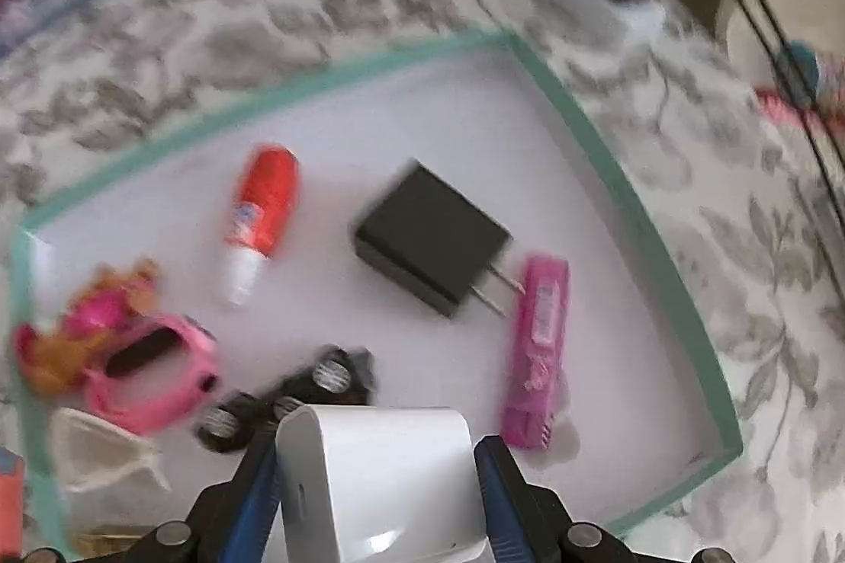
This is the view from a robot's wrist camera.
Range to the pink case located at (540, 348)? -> About 0.176 meters.
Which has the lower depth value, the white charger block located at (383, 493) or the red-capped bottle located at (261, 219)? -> The white charger block.
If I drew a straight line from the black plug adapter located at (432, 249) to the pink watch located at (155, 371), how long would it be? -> About 0.134 meters.
